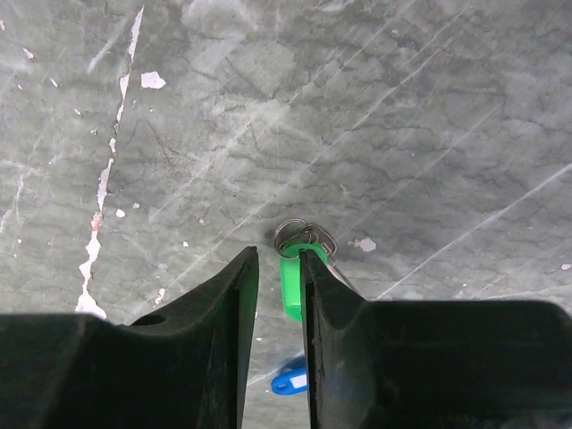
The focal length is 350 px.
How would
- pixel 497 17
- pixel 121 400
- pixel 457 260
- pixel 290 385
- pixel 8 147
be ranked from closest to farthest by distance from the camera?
pixel 121 400 < pixel 497 17 < pixel 8 147 < pixel 457 260 < pixel 290 385

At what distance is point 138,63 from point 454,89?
0.117m

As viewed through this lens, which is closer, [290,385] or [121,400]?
[121,400]

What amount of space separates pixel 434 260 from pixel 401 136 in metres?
0.064

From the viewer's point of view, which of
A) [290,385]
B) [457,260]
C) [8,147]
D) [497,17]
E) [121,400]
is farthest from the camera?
[290,385]

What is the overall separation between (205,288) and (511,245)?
0.141 meters

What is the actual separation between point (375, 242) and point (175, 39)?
11.5 cm

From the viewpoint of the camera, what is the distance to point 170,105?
13.3 centimetres

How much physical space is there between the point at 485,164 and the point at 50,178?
182 millimetres

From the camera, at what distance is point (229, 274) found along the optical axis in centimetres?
11.5

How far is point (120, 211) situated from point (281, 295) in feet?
0.277

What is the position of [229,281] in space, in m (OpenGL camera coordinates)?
(-0.019, -0.021, -0.107)

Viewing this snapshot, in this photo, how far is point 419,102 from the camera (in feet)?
0.434

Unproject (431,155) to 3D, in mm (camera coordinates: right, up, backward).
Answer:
(56, 23, -142)

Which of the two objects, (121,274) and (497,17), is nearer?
(497,17)

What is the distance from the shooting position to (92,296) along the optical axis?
17.6 centimetres

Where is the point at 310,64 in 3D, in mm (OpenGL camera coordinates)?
(6, 53, -126)

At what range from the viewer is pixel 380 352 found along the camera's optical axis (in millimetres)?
38

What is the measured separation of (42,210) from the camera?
15.3 centimetres

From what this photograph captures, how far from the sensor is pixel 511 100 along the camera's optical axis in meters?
0.132

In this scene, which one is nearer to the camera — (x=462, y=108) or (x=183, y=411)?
(x=183, y=411)

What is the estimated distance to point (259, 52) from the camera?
124 mm

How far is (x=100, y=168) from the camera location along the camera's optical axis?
14.4 centimetres
